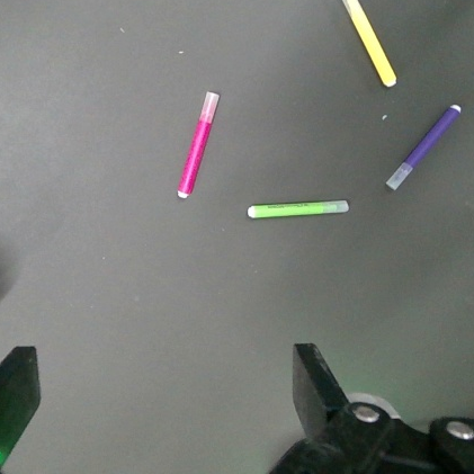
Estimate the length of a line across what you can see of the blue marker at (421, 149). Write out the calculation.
True span ≈ 13.5 cm
Edge pixels: (390, 187), (458, 106)
Span in pixels = √((458 − 390)² + (187 − 106)²) = 106 px
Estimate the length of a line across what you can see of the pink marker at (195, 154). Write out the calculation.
True span ≈ 13.4 cm
Edge pixels: (182, 198), (214, 93)
Span in pixels = √((214 − 182)² + (198 − 93)²) = 110 px
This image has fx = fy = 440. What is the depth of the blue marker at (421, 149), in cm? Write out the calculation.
Distance = focal length × true span ÷ span in pixels = 440 × 13.5 ÷ 106 = 56.0 cm
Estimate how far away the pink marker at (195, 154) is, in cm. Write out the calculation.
Distance = focal length × true span ÷ span in pixels = 440 × 13.4 ÷ 110 = 53.6 cm
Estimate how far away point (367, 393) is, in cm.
66.3
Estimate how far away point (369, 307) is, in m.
0.628
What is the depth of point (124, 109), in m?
0.527
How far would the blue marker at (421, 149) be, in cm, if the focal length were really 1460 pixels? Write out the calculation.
Distance = focal length × true span ÷ span in pixels = 1460 × 13.5 ÷ 106 = 185.9 cm
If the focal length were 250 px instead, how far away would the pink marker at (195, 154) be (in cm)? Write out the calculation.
Distance = focal length × true span ÷ span in pixels = 250 × 13.4 ÷ 110 = 30.5 cm
